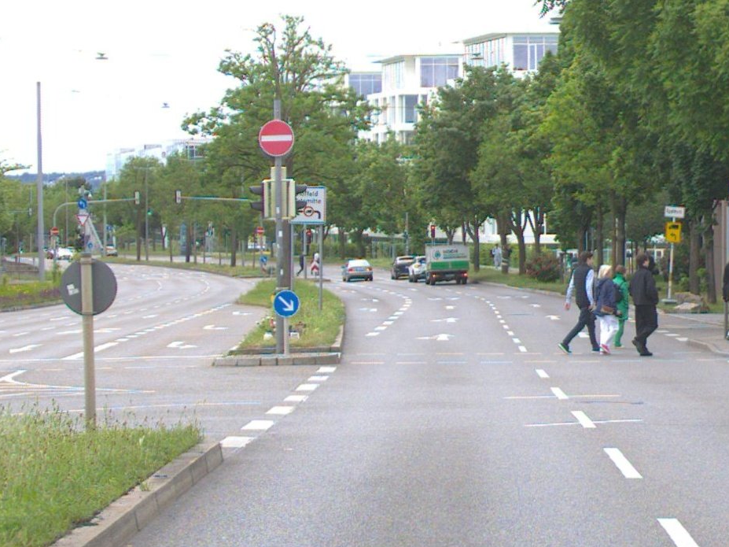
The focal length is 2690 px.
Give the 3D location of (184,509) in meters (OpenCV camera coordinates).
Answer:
(-1.06, 1.38, 15.98)

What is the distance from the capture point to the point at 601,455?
21451 mm

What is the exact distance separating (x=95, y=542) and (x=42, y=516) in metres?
0.34

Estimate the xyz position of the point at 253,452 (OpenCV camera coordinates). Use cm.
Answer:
(-88, 141, 2143)

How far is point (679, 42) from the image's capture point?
197 ft

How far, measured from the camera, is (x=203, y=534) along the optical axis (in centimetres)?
1489

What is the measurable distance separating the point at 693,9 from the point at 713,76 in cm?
153

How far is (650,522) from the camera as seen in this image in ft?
52.1

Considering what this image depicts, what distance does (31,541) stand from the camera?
12495 millimetres

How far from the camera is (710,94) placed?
59.9 metres

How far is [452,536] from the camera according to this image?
14.9m

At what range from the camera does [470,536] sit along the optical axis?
49.0 feet

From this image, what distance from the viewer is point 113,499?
1495 centimetres

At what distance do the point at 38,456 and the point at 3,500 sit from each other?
2773mm

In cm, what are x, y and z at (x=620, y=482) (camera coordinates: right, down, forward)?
(178, 145, 1866)
